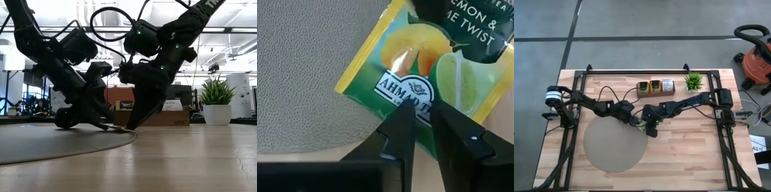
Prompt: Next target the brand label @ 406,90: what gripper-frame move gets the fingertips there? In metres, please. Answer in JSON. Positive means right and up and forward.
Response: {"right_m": -0.010, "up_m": 0.012, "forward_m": -0.001}

